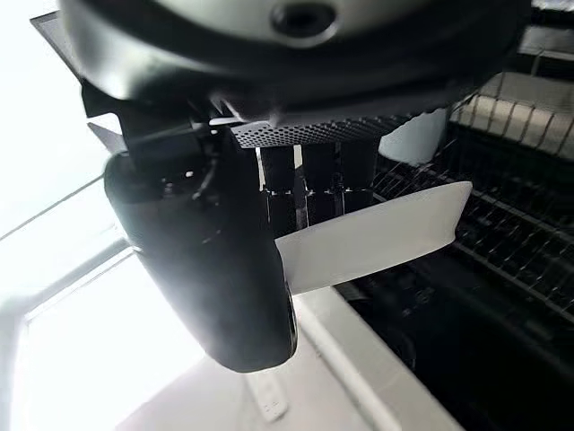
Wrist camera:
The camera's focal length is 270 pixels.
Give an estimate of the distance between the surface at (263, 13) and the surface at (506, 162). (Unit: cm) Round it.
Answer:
Straight line: 48 cm.
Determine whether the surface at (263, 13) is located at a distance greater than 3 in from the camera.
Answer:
No
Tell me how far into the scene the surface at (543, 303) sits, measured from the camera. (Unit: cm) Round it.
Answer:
Roughly 28 cm.
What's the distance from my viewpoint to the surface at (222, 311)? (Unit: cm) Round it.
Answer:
Close to 7 cm.
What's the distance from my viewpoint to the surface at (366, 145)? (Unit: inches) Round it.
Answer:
Somewhere near 5 in.
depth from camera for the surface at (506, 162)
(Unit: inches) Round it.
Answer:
That's 15 in.
